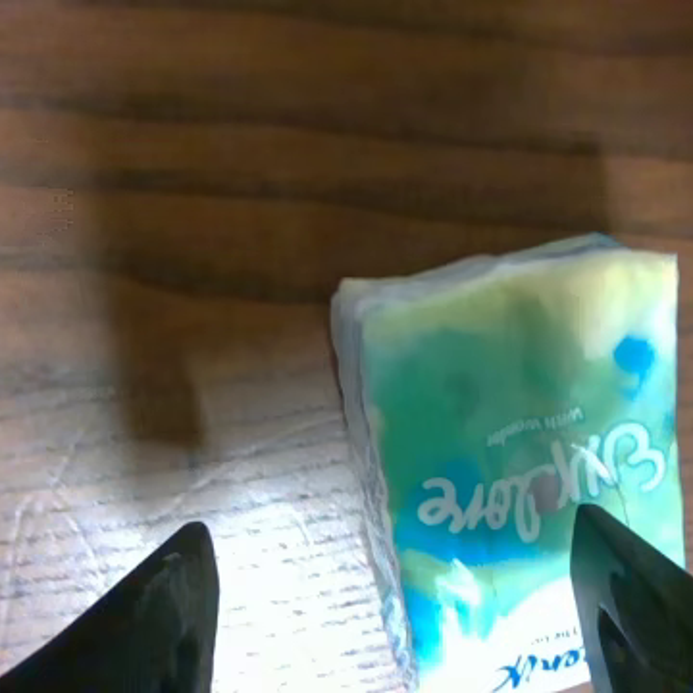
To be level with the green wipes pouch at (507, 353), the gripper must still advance 1.7 cm.
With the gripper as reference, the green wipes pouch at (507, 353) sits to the right.
